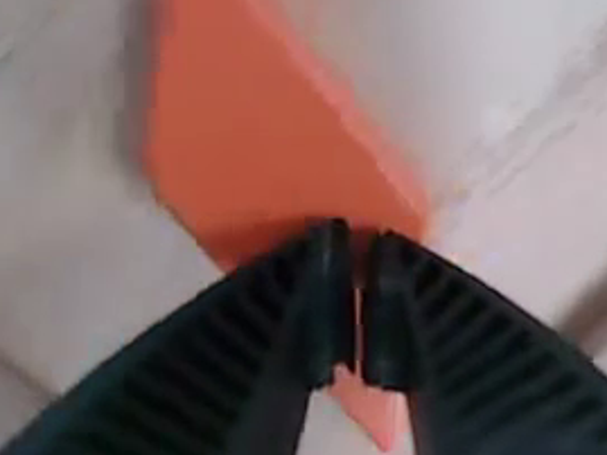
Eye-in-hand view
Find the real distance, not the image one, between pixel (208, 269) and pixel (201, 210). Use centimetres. 1.0 cm.
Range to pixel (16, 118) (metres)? 0.134 m.
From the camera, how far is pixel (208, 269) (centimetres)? 13.9 cm.
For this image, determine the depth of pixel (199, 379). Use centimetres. 10.3 cm.
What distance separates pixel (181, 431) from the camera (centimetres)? 9.6 cm.
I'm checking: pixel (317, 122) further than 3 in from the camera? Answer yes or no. Yes.
